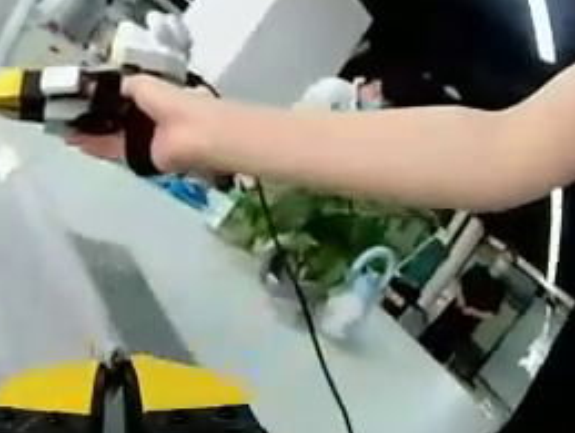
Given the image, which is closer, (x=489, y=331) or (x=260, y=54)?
(x=260, y=54)

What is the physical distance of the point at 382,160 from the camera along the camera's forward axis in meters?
0.347

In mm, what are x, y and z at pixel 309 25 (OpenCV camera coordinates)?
(249, -1559, 3733)

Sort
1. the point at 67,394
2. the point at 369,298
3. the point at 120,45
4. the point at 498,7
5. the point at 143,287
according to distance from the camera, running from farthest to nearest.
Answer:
the point at 498,7, the point at 369,298, the point at 143,287, the point at 120,45, the point at 67,394

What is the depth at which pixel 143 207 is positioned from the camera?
0.810 metres

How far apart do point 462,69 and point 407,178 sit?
13.543 feet

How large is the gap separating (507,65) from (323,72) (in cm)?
166.2

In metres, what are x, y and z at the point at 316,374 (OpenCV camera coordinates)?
(0.057, 0.244, 0.711)

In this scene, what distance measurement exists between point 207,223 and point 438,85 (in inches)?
161.20

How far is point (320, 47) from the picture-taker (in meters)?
3.912

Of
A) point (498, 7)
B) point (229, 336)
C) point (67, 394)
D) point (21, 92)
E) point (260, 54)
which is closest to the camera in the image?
point (67, 394)

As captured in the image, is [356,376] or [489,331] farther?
[489,331]

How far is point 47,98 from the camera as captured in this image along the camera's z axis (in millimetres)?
333

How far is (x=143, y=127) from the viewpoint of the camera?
36.2cm

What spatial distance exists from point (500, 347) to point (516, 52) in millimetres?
4066

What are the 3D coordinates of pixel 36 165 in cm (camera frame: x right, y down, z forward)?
(-35.2, -6.8, 59.5)

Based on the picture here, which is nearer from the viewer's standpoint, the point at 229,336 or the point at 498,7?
the point at 229,336

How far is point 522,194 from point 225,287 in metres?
0.511

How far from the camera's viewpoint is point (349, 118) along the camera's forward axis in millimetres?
353

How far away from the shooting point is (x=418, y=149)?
13.72 inches

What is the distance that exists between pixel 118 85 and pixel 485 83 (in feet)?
13.782

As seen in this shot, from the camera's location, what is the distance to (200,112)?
343 millimetres

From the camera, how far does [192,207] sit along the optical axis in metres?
1.089
